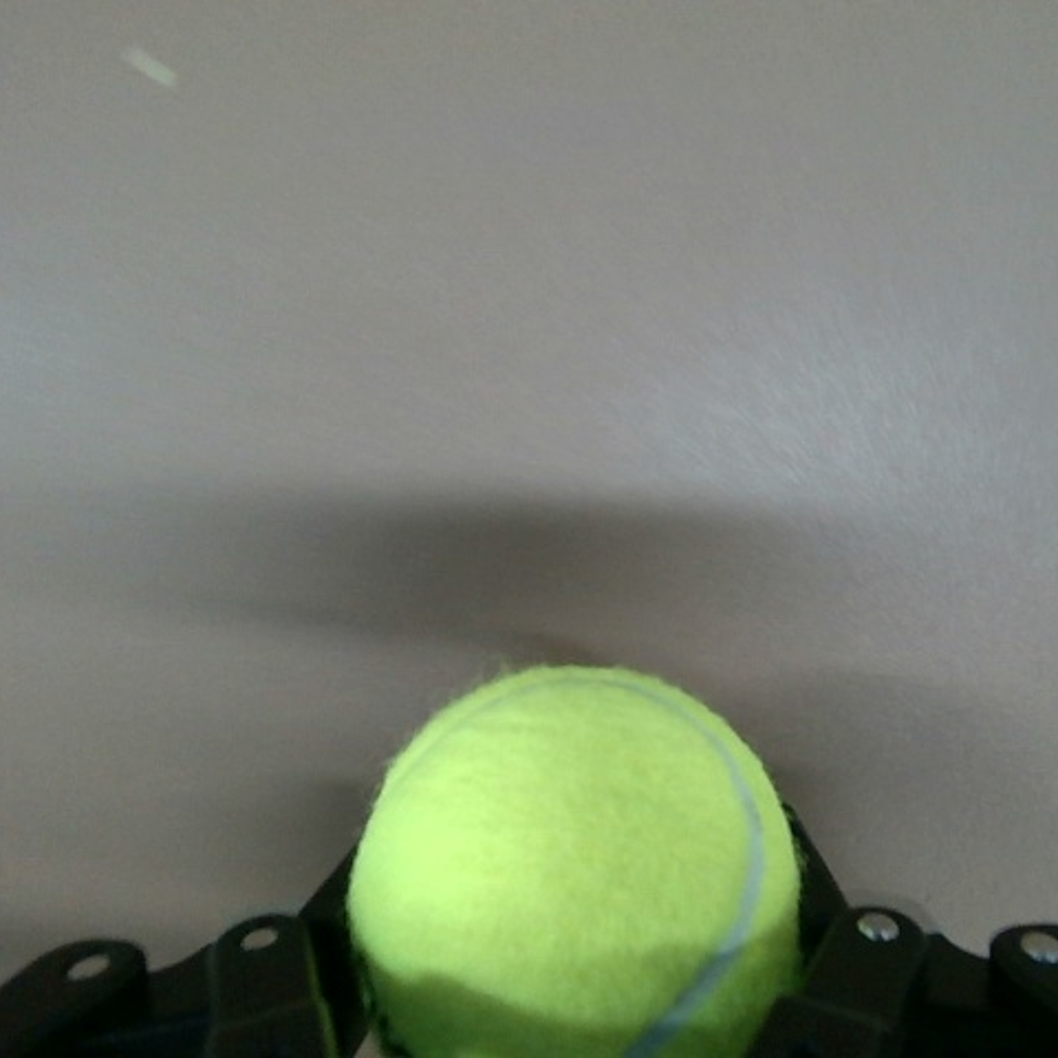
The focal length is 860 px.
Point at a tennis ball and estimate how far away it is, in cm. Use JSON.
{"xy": [576, 882], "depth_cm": 10.7}
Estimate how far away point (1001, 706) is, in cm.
19.3
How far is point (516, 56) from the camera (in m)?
0.191
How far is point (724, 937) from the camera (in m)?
0.108
